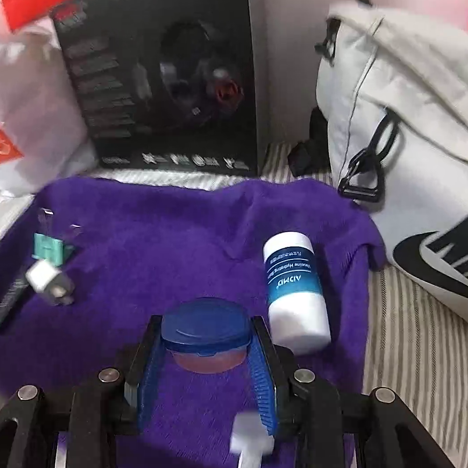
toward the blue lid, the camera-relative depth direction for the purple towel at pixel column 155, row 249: closer
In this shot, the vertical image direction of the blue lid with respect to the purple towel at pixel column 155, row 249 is down.
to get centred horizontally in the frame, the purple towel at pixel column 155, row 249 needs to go right.
